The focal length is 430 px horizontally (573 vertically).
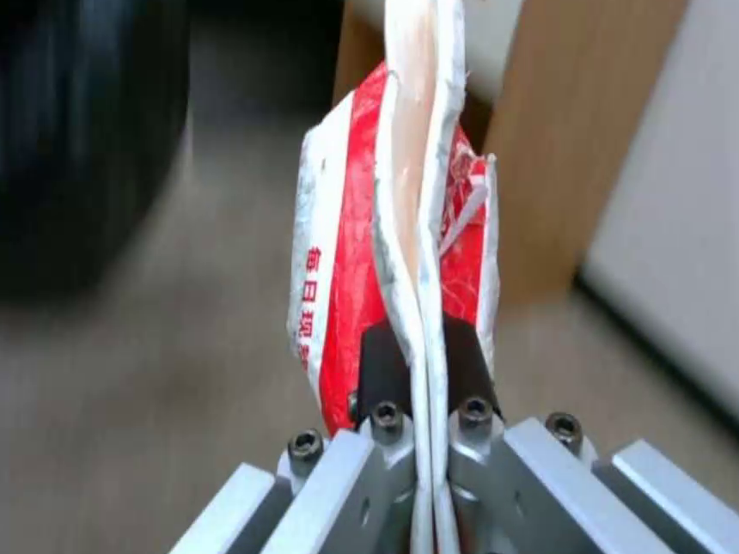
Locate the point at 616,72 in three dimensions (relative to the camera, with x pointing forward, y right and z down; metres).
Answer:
(0.567, 0.341, -0.212)

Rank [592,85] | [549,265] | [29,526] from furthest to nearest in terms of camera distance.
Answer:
[549,265] → [592,85] → [29,526]

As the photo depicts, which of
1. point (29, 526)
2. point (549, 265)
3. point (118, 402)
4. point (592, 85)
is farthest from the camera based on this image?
point (549, 265)

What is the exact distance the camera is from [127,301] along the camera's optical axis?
1.682 ft

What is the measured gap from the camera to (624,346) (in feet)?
2.200

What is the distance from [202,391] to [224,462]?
7.3 centimetres

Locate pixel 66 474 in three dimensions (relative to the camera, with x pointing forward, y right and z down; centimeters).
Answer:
(37.1, -26.0, 12.8)

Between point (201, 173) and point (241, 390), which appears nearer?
point (241, 390)

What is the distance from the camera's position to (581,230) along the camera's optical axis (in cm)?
71.5

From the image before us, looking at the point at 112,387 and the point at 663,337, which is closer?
the point at 112,387

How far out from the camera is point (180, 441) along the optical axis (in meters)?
0.412

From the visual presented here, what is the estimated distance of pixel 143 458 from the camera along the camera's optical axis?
1.290 feet

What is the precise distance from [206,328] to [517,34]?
1.430ft

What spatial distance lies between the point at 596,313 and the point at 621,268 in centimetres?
6.9

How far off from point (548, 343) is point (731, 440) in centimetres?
26.1

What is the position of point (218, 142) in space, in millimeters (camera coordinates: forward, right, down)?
(816, -289, -195)

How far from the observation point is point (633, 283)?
68.1cm

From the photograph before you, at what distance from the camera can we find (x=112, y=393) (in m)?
0.429

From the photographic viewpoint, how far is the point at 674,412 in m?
0.591

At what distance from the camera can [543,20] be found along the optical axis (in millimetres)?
462

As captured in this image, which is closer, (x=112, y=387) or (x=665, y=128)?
(x=112, y=387)

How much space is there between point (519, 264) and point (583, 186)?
13.8cm

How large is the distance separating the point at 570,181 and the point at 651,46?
175mm
